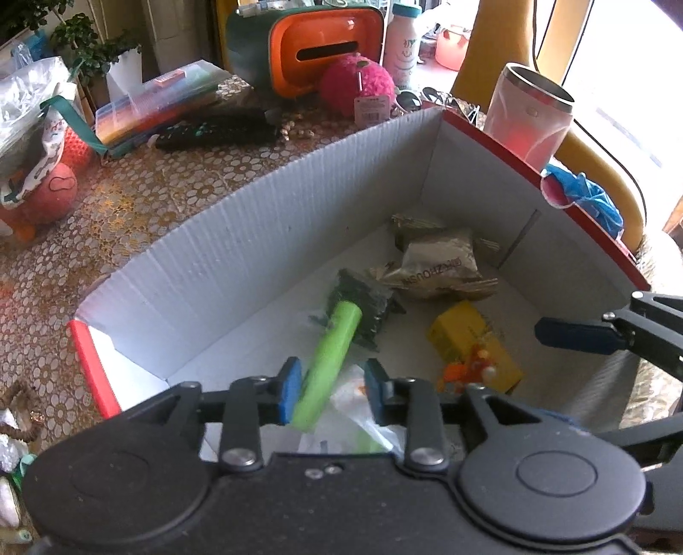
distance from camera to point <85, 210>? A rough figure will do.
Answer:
287 mm
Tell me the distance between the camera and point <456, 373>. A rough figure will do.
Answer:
182 mm
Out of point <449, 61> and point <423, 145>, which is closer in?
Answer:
point <423, 145>
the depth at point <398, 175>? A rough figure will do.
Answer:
230 mm
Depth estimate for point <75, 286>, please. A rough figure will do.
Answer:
237 mm
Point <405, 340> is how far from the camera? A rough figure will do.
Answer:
221 mm
